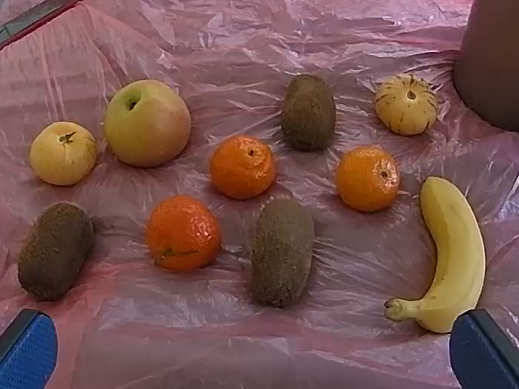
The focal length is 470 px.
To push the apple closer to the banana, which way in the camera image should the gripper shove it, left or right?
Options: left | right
right
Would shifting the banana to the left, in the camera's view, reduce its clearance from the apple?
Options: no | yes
yes
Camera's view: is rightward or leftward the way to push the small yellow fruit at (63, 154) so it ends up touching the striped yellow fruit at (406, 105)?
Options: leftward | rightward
rightward
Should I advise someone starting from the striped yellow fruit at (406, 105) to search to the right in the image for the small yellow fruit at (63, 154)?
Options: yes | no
no
